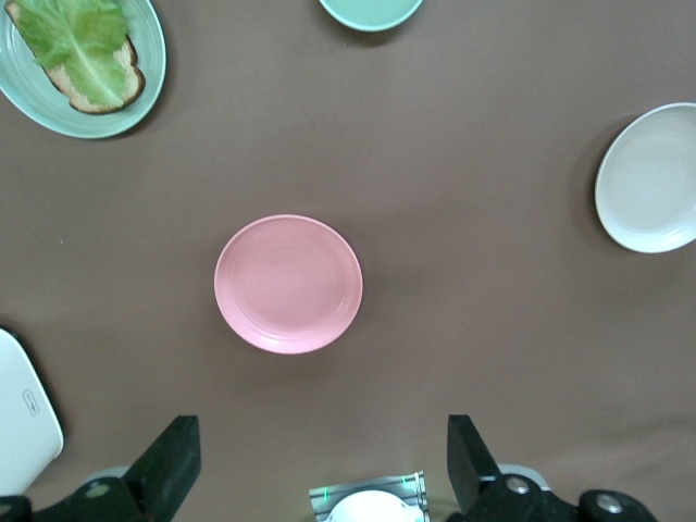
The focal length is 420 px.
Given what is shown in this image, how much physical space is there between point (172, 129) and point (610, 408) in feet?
2.572

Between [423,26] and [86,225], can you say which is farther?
[86,225]

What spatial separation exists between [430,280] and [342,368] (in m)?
0.187

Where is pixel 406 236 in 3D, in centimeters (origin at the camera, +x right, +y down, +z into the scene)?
(7.5, -4.0, 58.3)

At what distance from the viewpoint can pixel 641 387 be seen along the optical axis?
2.234ft

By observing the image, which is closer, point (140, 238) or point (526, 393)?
point (140, 238)

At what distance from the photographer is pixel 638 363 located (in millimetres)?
667

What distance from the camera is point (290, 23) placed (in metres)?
0.497

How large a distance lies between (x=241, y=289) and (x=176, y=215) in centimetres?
13.1

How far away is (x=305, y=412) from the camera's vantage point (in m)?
0.655

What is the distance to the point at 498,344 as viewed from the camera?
64.1 cm

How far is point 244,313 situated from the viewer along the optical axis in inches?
23.46

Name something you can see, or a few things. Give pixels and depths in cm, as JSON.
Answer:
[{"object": "pink plate", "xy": [288, 284], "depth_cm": 59.1}, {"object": "beige plate", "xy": [650, 177], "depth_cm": 57.3}]

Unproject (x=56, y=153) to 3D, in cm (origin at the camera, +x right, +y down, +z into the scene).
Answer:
(-36.9, -14.0, 52.1)

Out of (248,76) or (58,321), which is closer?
(248,76)

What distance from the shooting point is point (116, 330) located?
59.6 centimetres

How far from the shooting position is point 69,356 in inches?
23.72

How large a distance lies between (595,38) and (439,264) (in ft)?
1.128
